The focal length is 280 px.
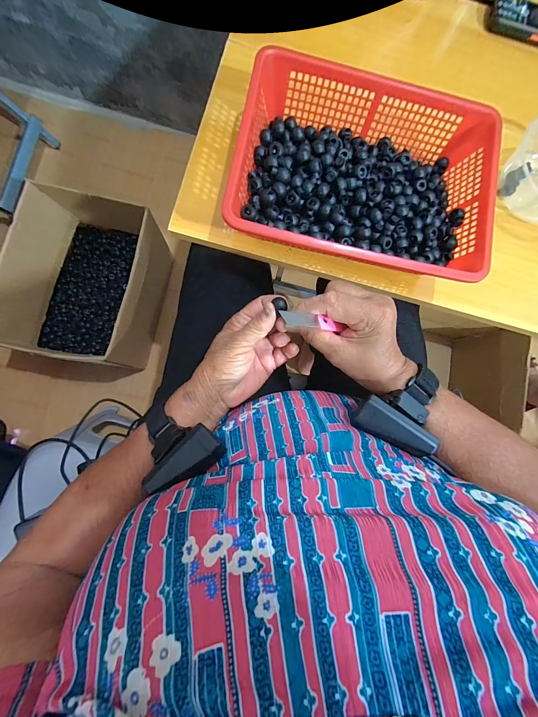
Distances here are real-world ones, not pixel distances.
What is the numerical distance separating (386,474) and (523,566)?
8.4cm

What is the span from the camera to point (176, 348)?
37.8 cm

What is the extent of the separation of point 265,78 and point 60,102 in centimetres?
103.1

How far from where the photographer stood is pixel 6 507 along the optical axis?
18.97 inches

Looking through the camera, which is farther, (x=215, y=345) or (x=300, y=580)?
(x=215, y=345)

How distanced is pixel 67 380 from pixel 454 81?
3.608ft

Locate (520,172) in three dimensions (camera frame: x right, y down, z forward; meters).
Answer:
(0.347, -0.257, 0.389)

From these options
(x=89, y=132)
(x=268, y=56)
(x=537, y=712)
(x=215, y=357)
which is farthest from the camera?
(x=89, y=132)

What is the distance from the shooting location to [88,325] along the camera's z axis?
717 millimetres

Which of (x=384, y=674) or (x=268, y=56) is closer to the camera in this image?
(x=384, y=674)

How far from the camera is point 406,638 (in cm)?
12.7

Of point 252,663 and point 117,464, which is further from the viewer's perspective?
point 117,464

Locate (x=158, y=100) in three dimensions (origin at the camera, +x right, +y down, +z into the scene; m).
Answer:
(-0.327, -0.765, 0.835)

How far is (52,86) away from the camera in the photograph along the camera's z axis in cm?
87.4

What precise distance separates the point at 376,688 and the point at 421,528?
7.2cm

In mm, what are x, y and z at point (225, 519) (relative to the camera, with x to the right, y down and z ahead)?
(-25, 94, 165)

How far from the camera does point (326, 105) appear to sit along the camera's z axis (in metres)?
0.355

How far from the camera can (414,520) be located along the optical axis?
6.43 inches

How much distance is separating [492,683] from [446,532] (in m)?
0.056

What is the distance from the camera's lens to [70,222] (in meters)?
0.715

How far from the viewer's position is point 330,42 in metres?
0.418

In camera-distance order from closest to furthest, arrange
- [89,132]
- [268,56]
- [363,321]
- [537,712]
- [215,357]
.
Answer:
1. [537,712]
2. [363,321]
3. [215,357]
4. [268,56]
5. [89,132]

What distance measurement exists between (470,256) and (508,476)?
236 mm
